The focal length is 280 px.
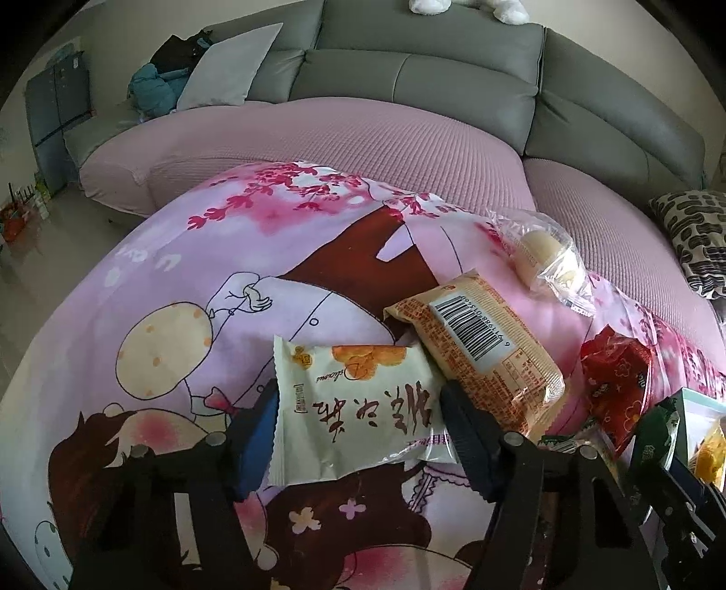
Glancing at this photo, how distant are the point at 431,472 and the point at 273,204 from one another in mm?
224

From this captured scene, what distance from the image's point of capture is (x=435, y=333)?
122 mm

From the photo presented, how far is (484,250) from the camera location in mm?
200

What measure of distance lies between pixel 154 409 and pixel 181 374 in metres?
0.02

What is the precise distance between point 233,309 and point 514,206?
1.171 ft

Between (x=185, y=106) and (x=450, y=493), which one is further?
(x=185, y=106)

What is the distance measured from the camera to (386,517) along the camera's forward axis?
9.6cm

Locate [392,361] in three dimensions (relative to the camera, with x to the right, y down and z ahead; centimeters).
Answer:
(1.3, 2.1, 11.7)

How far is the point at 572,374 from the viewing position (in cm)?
14.4

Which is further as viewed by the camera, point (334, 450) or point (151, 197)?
point (151, 197)

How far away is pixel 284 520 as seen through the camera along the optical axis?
90 mm

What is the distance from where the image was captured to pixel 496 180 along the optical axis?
13.72 inches

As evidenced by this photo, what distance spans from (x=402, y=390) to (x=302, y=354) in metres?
0.04

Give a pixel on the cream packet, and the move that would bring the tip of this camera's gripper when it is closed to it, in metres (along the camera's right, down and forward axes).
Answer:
[359, 409], offset (-0.001, 0.003, -0.026)

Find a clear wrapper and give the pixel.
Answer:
(545, 259)

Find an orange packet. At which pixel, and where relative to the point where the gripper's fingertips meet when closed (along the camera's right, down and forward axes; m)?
(481, 345), offset (0.052, -0.020, -0.018)

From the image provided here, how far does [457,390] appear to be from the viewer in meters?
0.10

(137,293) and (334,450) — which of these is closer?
(334,450)

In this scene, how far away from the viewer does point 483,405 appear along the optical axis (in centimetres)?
10.3

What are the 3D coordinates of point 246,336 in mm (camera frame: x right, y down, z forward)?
(-58, 12, 131)
